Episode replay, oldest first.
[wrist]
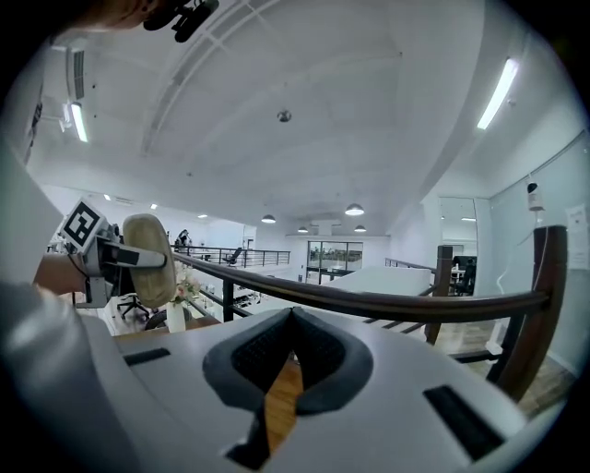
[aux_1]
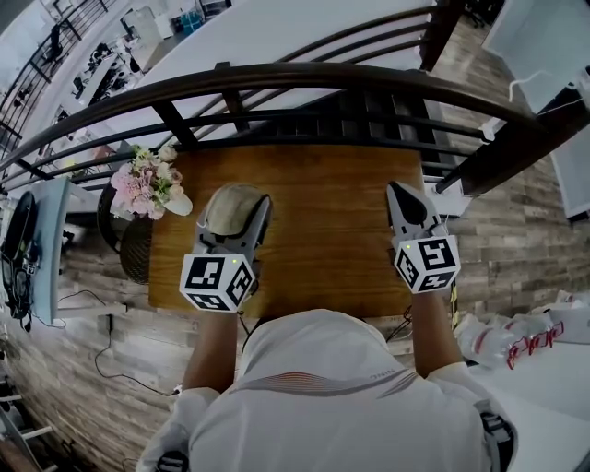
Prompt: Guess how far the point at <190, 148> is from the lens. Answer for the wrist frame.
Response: 2.59 metres

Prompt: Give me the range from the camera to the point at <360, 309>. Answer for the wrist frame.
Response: 0.40 metres

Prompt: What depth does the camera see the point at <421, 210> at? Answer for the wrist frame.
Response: 2.24 metres

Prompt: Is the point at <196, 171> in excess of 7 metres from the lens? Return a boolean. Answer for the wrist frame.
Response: false

